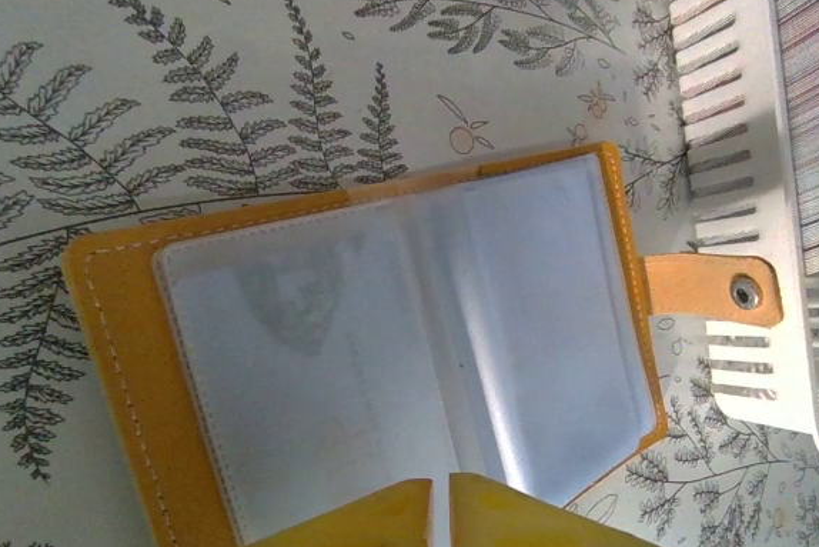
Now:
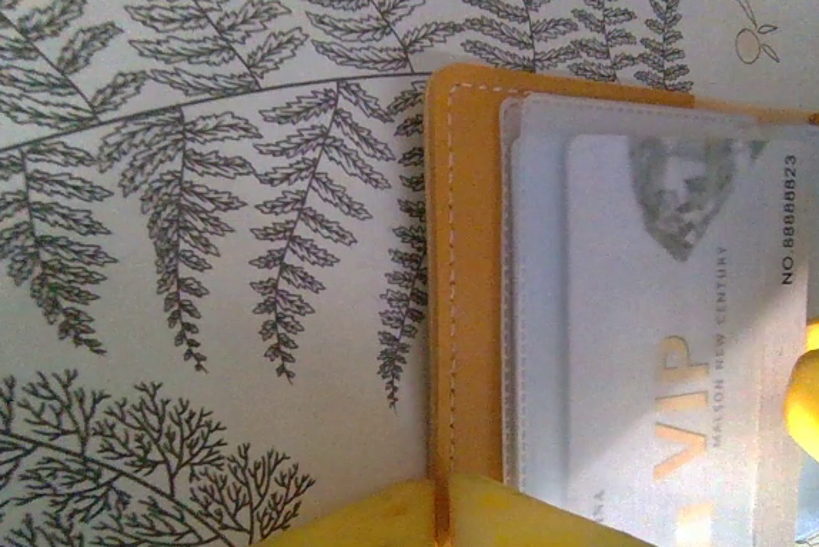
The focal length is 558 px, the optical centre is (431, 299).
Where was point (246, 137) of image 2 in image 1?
out of view
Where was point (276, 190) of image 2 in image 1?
[15, 326]
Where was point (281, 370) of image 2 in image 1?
[36, 474]
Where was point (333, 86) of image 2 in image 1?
[62, 233]
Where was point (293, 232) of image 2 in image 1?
[36, 357]
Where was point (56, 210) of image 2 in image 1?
out of view
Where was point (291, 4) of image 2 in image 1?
[14, 173]
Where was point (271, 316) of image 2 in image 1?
[22, 430]
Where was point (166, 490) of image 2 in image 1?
out of view
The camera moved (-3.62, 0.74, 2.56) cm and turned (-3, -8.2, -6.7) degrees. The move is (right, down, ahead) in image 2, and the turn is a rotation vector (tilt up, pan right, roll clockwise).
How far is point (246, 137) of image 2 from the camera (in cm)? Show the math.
In image 1: out of view, so can't triangulate
Estimated depth ~ 7.9 cm
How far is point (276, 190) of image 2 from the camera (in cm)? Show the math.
In image 1: (15, 326)
Lens distortion: small
Corrected for the turn = (15, 326) rotated by (3, 8.2, 6.7) degrees = (129, 256)
Parallax in x = 129 - 276 = -147 px
Pixels from centre = 129 - 431 = -302 px
Depth = (focal length * move right - pixels from centre * move ahead) / parallax = (558 * (-3.62) - (-302) * 2.56) / (-147) = (-2019.96 - (-773.12)) / (-147) = -1246.84 / (-147) = 8.5 cm
